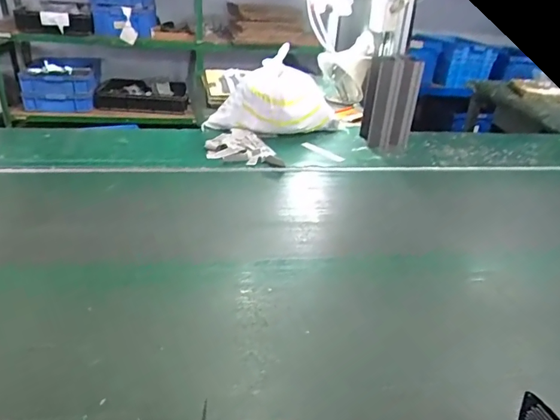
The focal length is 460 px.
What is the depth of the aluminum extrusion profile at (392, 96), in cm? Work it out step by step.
Edge pixels: (399, 56), (381, 149)
Actual size ≈ 25.6 cm
Size in the image = √((399 - 381)² + (149 - 56)²) = 95 px
Distance from the camera = focal length × actual size / size in the image = 460 × 25.6 / 95 = 124.0 cm
